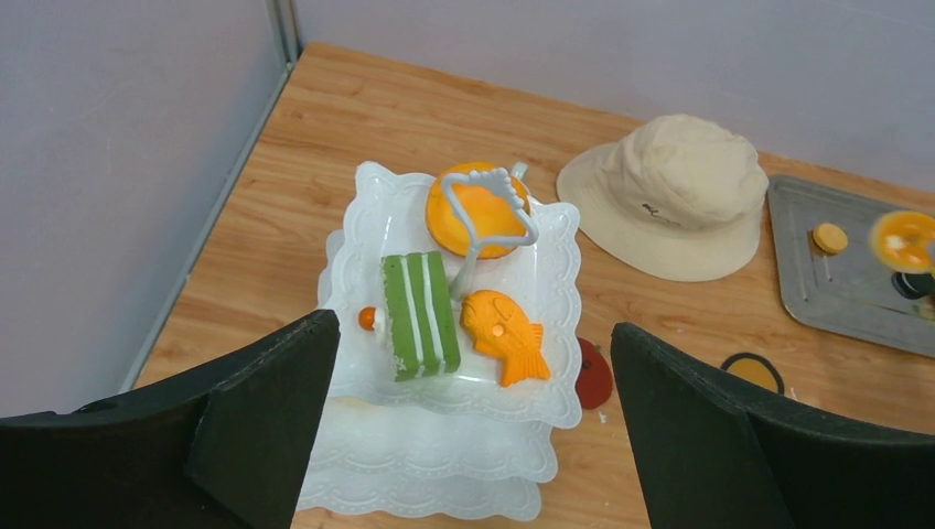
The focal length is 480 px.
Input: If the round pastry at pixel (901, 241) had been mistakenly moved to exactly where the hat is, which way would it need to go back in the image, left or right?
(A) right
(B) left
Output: A
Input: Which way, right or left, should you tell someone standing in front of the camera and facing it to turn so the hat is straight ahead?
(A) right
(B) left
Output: B
